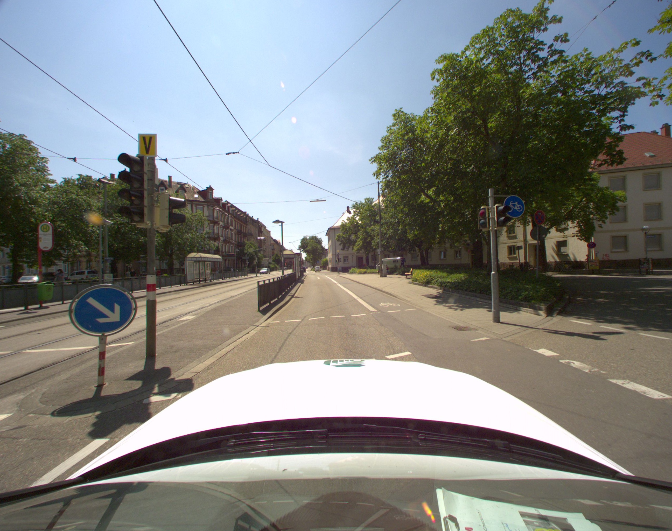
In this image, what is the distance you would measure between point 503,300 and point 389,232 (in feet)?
63.9

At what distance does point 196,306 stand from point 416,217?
11126mm

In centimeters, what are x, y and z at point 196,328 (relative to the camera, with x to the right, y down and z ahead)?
(-348, 154, 608)

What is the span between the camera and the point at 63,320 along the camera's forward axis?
26.6 feet

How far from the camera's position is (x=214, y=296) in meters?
13.7

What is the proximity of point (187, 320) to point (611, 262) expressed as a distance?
3741 centimetres

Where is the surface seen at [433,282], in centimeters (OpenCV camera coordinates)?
(530, 106, 1437)

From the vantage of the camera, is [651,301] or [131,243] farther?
[131,243]

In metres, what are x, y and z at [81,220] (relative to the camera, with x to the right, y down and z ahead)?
(-21.06, -3.47, 20.41)

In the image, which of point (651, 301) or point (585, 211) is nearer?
point (651, 301)

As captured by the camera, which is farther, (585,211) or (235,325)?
(585,211)

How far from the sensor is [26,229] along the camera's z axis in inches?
789

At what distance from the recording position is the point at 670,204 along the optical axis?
81.2ft

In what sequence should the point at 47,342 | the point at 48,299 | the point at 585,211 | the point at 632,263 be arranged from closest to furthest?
the point at 47,342 → the point at 48,299 → the point at 585,211 → the point at 632,263

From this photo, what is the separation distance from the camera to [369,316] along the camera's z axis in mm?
7735

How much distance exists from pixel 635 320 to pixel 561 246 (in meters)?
31.0

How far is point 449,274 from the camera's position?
17.0 m

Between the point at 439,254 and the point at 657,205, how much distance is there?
2613cm

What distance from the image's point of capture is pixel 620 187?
25906mm

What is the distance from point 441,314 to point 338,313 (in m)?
3.25

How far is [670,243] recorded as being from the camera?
24785mm

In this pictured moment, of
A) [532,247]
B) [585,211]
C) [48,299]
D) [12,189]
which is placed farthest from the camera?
[532,247]

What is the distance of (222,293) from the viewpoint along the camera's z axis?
15.1 metres
